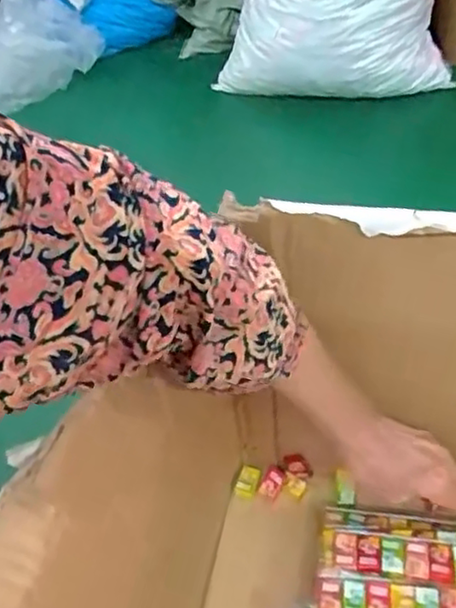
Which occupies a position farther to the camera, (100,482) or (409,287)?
(409,287)

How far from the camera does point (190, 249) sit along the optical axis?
0.945 feet

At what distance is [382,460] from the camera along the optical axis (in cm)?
47.8

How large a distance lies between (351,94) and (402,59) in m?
0.15

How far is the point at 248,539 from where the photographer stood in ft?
1.89

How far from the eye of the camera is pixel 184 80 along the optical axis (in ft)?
6.63

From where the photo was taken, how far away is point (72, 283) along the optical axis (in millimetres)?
254

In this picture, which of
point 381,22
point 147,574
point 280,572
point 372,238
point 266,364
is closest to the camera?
point 266,364

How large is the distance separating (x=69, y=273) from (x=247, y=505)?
39.5cm

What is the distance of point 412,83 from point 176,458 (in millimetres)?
1403

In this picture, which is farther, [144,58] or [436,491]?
[144,58]

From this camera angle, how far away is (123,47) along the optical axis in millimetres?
2012

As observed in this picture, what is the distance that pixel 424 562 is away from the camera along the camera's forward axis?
0.50 meters

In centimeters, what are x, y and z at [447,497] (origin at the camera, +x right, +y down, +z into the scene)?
(16.3, 14.1, 49.7)

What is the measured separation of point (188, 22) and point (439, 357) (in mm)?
1670

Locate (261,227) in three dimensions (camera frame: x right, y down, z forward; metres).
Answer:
(0.021, -0.050, 0.408)

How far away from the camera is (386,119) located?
1.91 metres

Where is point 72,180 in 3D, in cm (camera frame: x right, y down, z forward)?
(-6.1, -4.9, 24.9)

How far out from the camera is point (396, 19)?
1519 millimetres

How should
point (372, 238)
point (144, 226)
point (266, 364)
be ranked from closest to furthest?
point (144, 226) < point (266, 364) < point (372, 238)

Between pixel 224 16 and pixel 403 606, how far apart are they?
1.72m

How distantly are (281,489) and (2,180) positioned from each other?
0.44 metres

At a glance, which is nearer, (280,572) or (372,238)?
(372,238)
